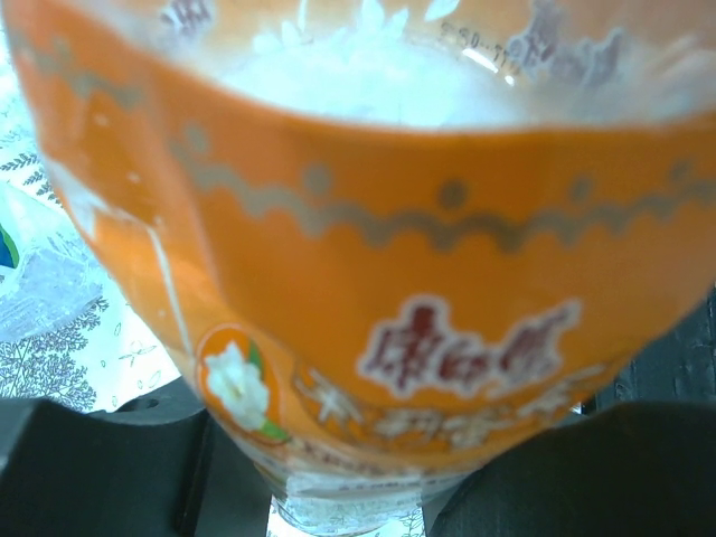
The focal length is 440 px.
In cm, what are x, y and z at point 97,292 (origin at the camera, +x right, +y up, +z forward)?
(-14.1, -1.1, 24.5)

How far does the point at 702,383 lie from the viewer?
21.8 centimetres

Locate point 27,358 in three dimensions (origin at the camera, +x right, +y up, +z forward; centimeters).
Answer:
(-17.7, -4.7, 23.8)

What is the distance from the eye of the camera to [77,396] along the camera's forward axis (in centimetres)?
23.2

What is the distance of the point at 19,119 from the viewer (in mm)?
275

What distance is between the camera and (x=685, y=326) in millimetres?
226

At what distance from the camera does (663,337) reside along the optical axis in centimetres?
22.6

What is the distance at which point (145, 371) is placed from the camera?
0.233 meters

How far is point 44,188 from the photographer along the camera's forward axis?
0.863 ft

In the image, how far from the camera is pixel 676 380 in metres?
0.220

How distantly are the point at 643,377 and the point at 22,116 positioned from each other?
39.3 cm

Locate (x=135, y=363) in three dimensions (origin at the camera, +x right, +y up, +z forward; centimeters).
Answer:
(-11.5, -4.9, 23.5)

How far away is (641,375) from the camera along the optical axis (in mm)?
222
